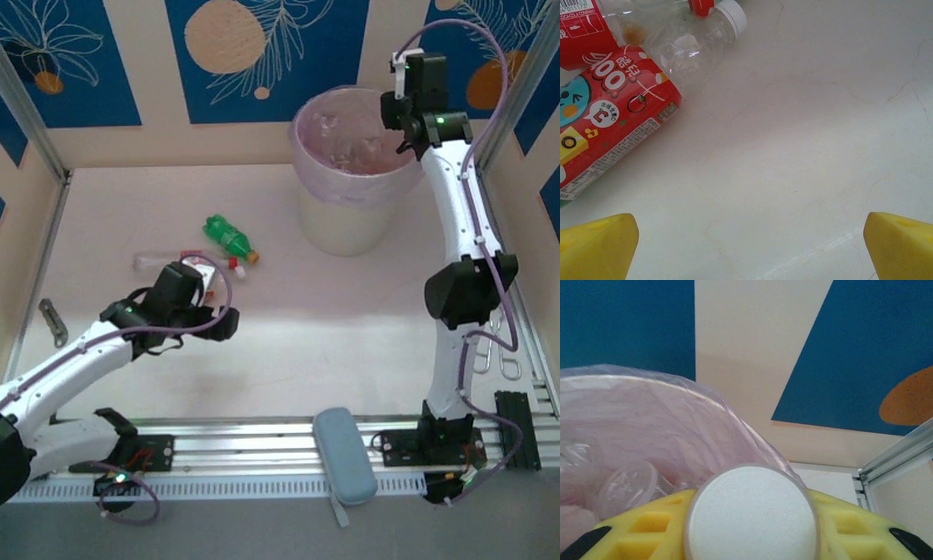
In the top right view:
vertical offset, wrist-cam image, gripper line to the red-labelled bottle at (613, 134)
Roughly is fine. -> I'd say 11 mm up.
Is the red-labelled bottle at (613, 134) positioned to the left or right of the gripper in this frame? -> The answer is left.
Robot, how far forward along the gripper's pointing direction is the red-labelled bottle at (613, 134) from your fingertips? Roughly is fine. -> The red-labelled bottle at (613, 134): 65 mm.
